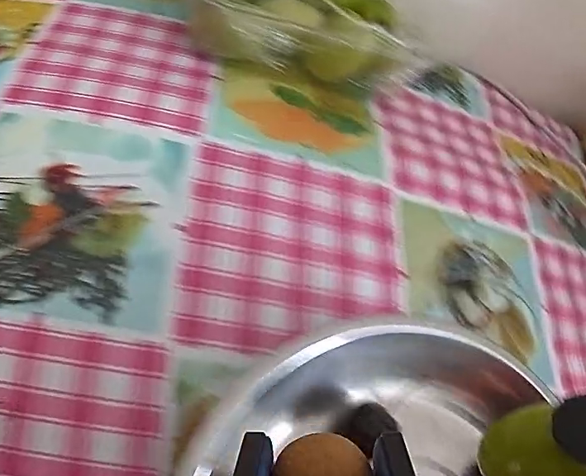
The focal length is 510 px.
is the camera less than 20 cm away from the spot at (x=381, y=210)
Write 1 for yes and 0 for no.
0
In the actual world, the spot at (x=228, y=50) is how far from the spot at (x=407, y=297) (centimetres)? Roughly is fine.
About 20 cm
Determine whether the spot at (x=16, y=165) or the spot at (x=469, y=255) is closer to the camera.
The spot at (x=16, y=165)
